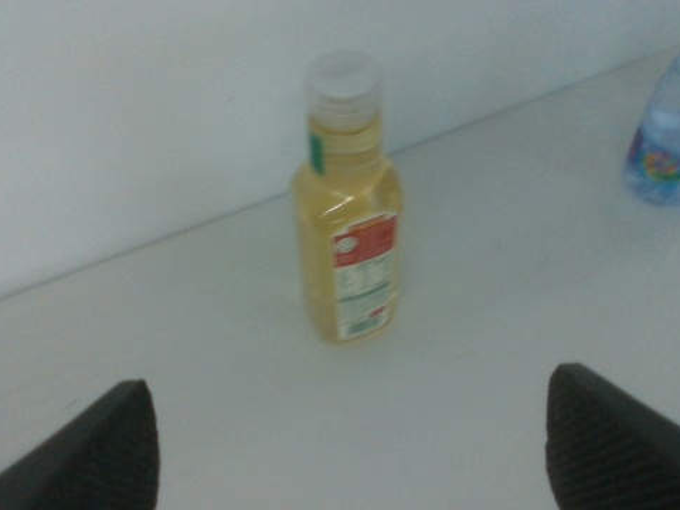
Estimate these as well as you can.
Estimate depth: pixel (x=354, y=364). Roughly is fine. Tell me briefly. 45 centimetres.
camera distance: the yellow bottle at (x=347, y=220) less than pixel (x=155, y=150)? Reply YES or NO. YES
Say whether pixel (x=571, y=53) sits closer to the lens than pixel (x=33, y=82) does. Reply YES or NO. NO
